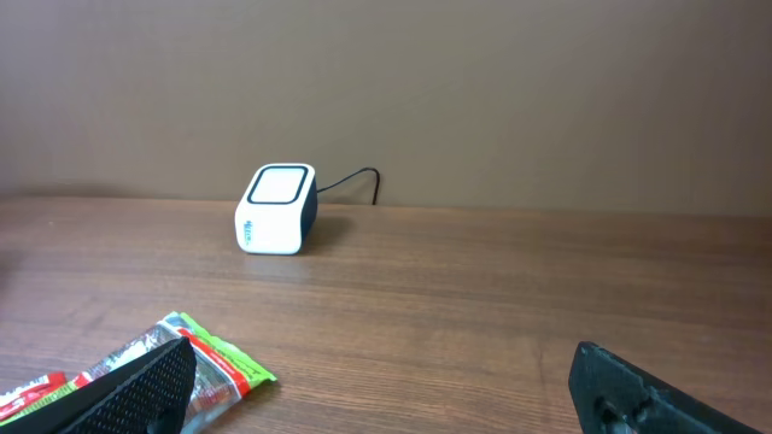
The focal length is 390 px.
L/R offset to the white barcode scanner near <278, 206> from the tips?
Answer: 5.4 in left
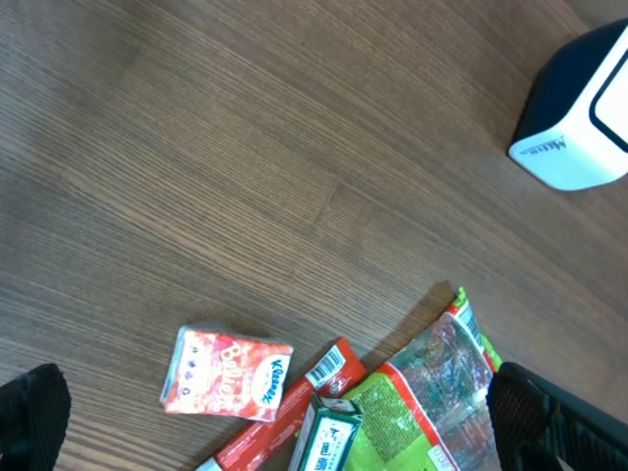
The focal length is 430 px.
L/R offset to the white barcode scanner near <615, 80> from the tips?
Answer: 10.2 in right
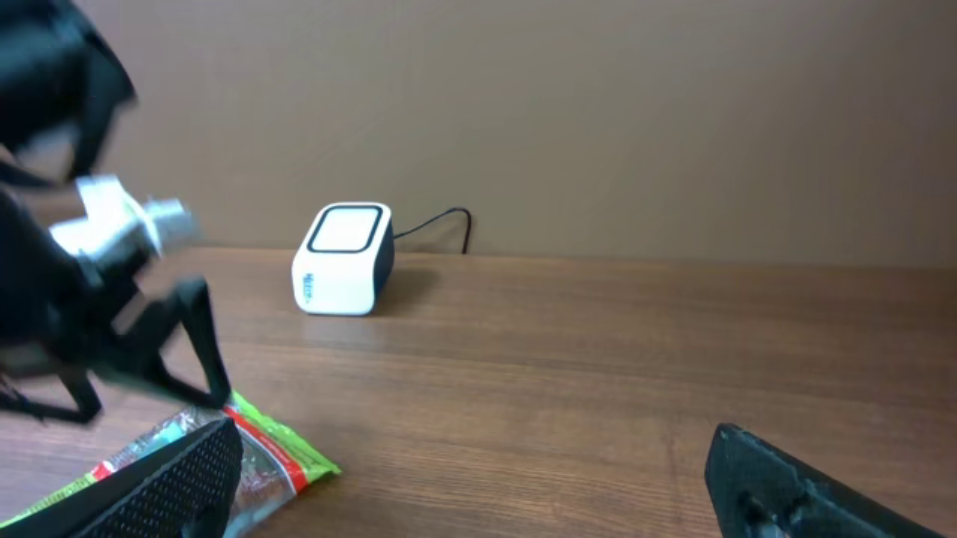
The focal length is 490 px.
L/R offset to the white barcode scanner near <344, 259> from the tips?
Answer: 5.3 in left
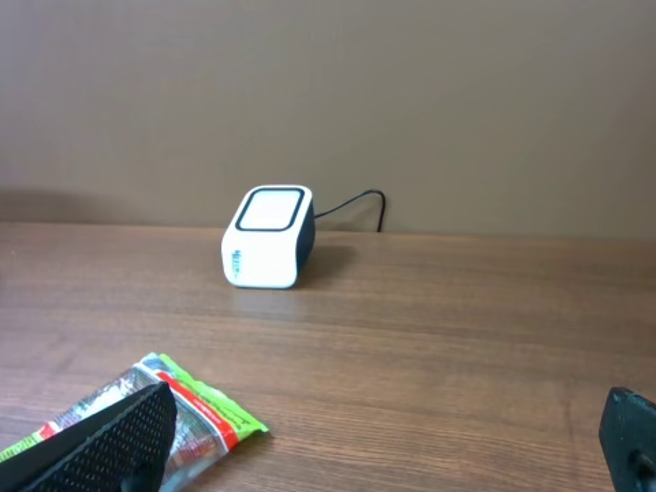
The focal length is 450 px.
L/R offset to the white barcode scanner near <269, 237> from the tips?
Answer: 5.3 in left
